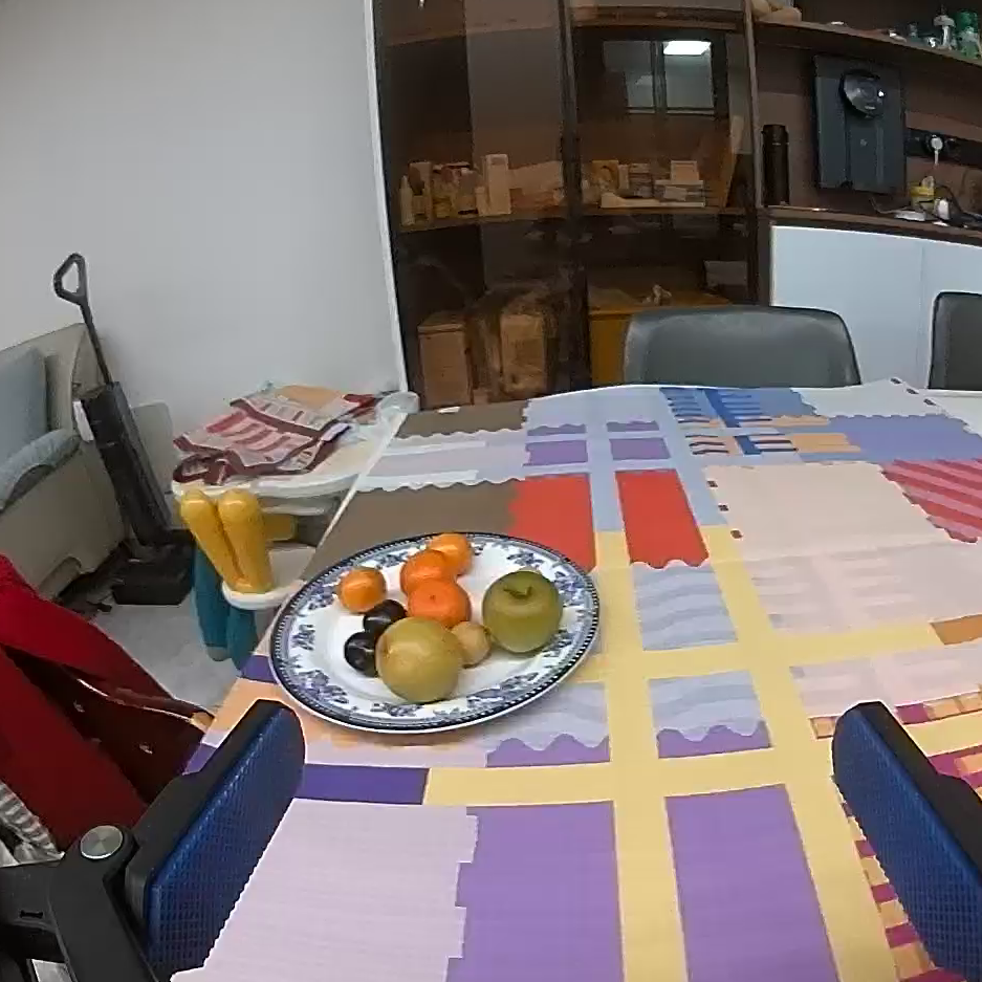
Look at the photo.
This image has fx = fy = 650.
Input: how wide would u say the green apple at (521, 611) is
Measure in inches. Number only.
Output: 1.8
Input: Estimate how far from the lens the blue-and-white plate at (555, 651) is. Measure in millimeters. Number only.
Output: 374
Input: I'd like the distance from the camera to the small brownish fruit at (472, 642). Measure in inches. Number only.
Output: 14.6
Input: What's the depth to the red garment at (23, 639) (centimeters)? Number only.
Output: 36.3
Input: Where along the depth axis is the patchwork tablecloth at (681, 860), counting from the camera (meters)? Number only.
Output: 0.254
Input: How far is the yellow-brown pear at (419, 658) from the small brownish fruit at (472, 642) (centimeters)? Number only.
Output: 4.6
